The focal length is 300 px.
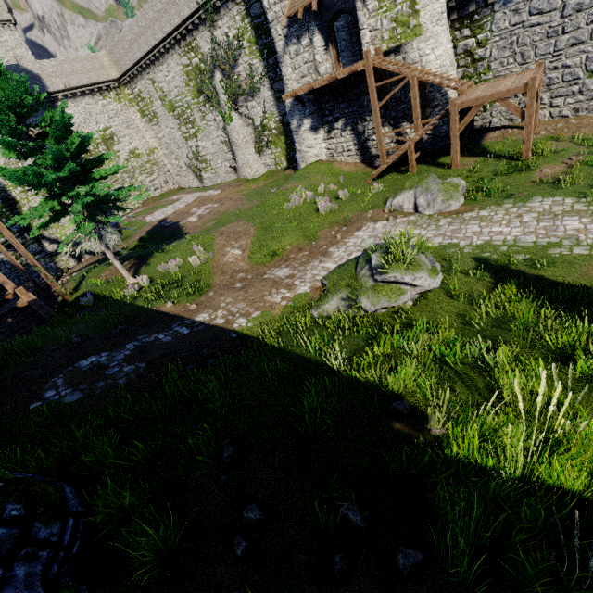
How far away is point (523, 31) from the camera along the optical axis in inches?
600

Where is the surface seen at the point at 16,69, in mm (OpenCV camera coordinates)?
(-26690, -21661, 28234)

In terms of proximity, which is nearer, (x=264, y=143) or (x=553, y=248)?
(x=553, y=248)

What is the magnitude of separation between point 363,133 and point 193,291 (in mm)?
16551

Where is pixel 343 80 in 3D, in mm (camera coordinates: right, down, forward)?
(3119, -14423, 19766)

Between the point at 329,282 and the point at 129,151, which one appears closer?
the point at 329,282

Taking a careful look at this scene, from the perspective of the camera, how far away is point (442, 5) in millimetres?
15648

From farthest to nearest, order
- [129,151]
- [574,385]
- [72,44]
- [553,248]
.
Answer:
[72,44] > [129,151] > [553,248] > [574,385]

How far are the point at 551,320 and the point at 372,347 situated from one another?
12.3 feet

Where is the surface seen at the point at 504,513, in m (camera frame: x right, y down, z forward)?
(2.35, 2.46, 3.36)

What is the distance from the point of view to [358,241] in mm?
13359

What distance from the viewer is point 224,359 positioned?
8.76 meters

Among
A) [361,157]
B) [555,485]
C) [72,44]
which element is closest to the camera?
[555,485]

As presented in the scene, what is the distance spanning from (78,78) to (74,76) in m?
0.33

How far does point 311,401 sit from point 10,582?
14.1 ft

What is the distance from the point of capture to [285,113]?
1042 inches

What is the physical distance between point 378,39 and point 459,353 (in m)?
19.7

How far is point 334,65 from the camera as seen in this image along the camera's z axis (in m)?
20.0

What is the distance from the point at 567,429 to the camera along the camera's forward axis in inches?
151

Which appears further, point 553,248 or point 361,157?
point 361,157

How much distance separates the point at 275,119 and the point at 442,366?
2814 centimetres

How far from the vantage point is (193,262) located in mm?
15453

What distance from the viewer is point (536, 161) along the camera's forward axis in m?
12.8
